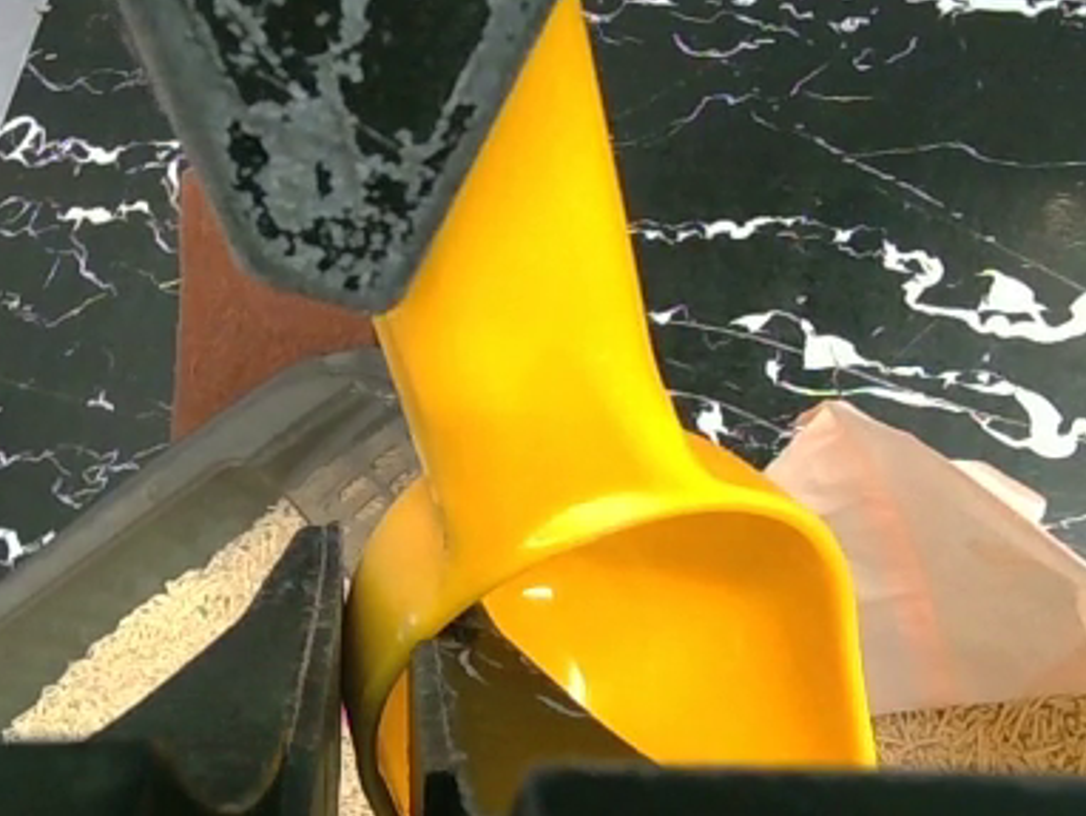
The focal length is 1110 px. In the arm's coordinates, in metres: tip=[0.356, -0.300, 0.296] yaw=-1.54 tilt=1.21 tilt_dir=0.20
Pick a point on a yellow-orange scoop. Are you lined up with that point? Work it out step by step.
Yellow-orange scoop: pixel (615, 501)
Where the gripper would land if lowered straight down: (705, 701)
Gap right in the image ≈ 0.040 m, after correcting for the viewing angle (in raw pixels, the point is left of the landing spot)
Gap up in the image ≈ -0.002 m
Image right, in the arm's axes = (cos(yaw), sin(yaw)) = (cos(-1.54), sin(-1.54)) = (0.031, -1.000)
Image up, in the arm's axes = (-sin(yaw), cos(yaw)) = (1.000, 0.031)
Move = gap right × image right + gap up × image up = 0.040 × (0.031, -1.000) + (-0.002) × (1.000, 0.031) = (-0.001, -0.040) m
New position = tip + move = (0.356, -0.300) + (-0.001, -0.040) = (0.355, -0.340) m
Length of the move = √((-0.001)² + (-0.040)²) = 0.040 m
Lined up (within 0.02 m)? 0.040 ≥ 0.02, so no
